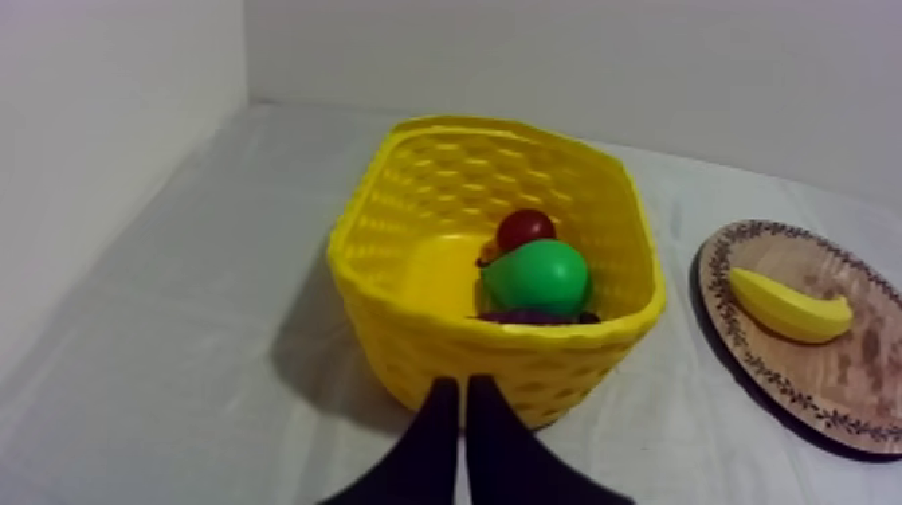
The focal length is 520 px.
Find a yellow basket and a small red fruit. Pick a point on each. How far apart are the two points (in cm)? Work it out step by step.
Yellow basket: pixel (462, 168), depth ≈ 41.6 cm
Small red fruit: pixel (528, 219), depth ≈ 40.6 cm
Offset in the image plane ≈ 6.6 cm
Depth offset = 41.6 - 40.6 = 1.0 cm
Total distance = √(offset in the image plane² + depth offset²) = √(6.6² + 1.0²) = 6.7 cm
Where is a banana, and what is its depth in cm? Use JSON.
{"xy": [810, 320], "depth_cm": 35.7}
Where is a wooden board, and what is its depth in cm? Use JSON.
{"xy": [831, 380], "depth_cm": 33.8}
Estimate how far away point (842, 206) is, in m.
0.588
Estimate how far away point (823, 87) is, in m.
0.547
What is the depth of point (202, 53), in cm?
50.9
